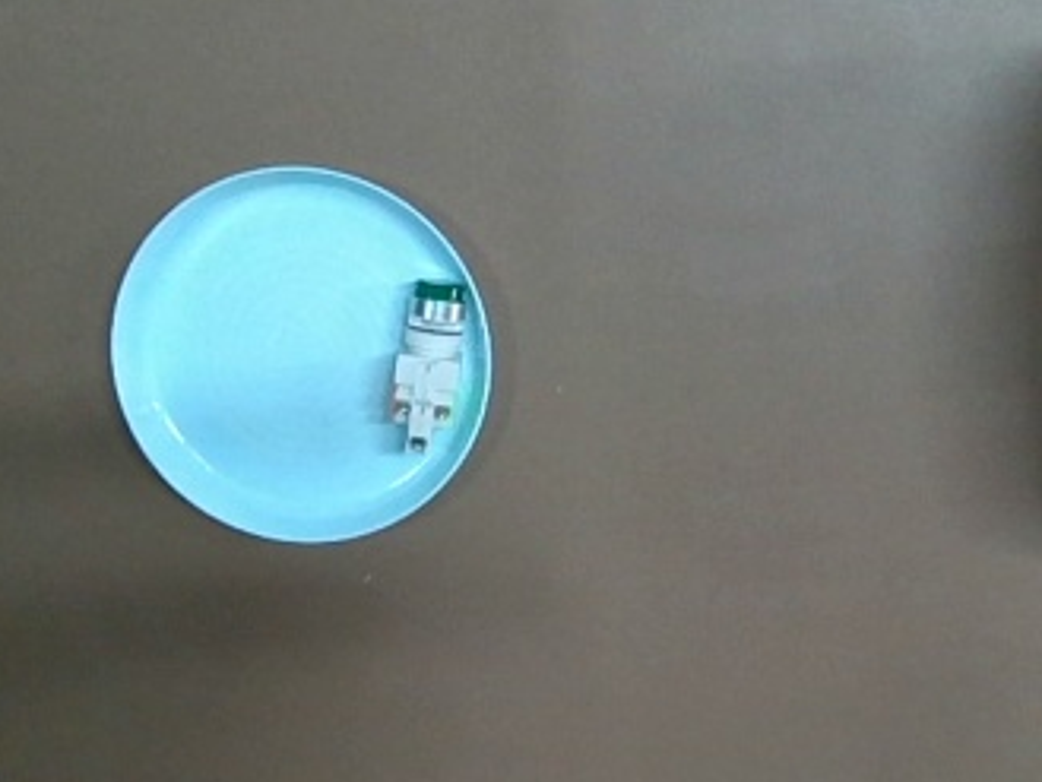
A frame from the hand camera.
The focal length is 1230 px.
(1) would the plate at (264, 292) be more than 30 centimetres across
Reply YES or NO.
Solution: NO.
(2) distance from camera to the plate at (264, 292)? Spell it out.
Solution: Sixty centimetres.
